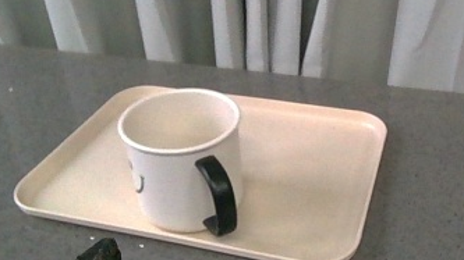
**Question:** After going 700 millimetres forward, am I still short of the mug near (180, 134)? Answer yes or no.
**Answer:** no

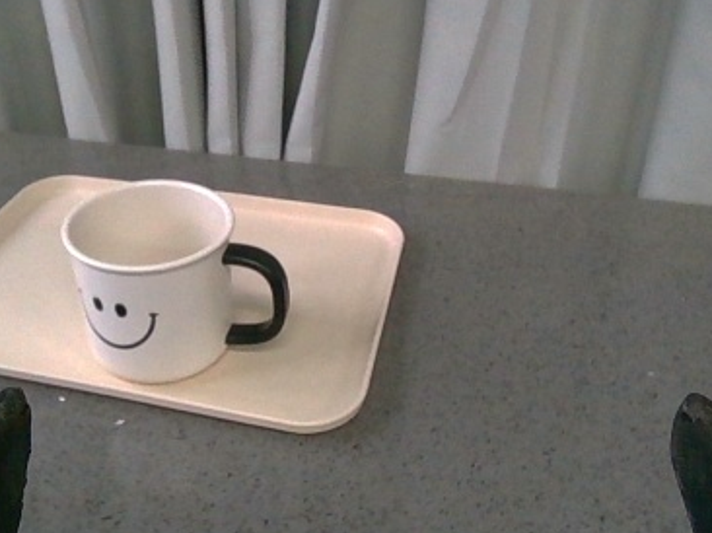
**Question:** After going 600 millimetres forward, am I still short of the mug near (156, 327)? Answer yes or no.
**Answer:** no

